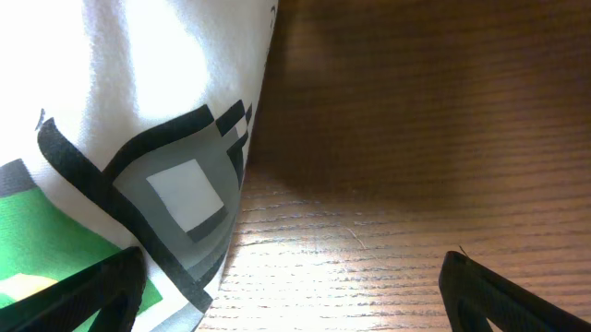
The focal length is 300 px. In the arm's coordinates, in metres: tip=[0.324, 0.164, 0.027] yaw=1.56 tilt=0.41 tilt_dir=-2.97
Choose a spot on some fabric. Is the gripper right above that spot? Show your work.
Fabric: at (132, 77)
Going straight down, the gripper lands at: (299, 240)
Gap right in the image ≈ -0.039 m
Gap up in the image ≈ 0.057 m
Image right, in the arm's axes = (cos(yaw), sin(yaw)) = (cos(1.56), sin(1.56)) = (0.011, 1.000)
Image up, in the arm's axes = (-sin(yaw), cos(yaw)) = (-1.000, 0.011)
Move = gap right * image right + gap up * image up = -0.039 * (0.011, 1.000) + 0.057 * (-1.000, 0.011) = (-0.057, -0.038) m
New position = tip + move = (0.324, 0.164) + (-0.057, -0.038) = (0.267, 0.126) m
Distance to move = sqrt((-0.057)^2 + (-0.038)^2) = 0.069 m
Lined up (within 0.02 m)? 0.069 >= 0.02, so no
